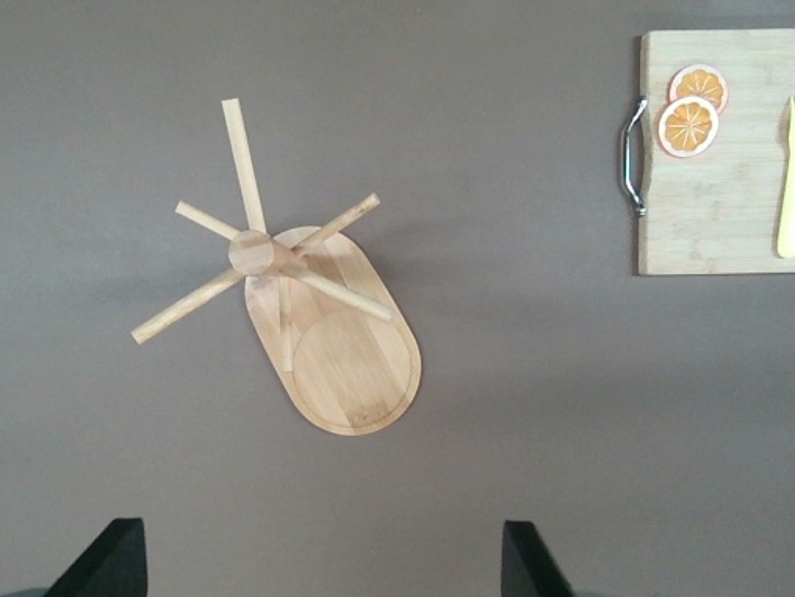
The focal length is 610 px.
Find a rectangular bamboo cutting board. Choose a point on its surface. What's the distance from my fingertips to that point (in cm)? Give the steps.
Where the fingertips would meet: pixel (323, 556), depth ≈ 16.4 cm
Rectangular bamboo cutting board: pixel (712, 202), depth ≈ 60.2 cm
Forward = object depth − fingertip depth = 60.2 − 16.4 = 43.8 cm
Right of the fingertips ≈ 36.2 cm
Down from the fingertips ≈ -18.6 cm
Total distance = √(forward² + right² + down²) = √(43.8² + 36.2² + (-18.6)²) = 59.8 cm
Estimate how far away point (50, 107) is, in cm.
59.3
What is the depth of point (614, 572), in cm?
64.7
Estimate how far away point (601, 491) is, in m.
0.639
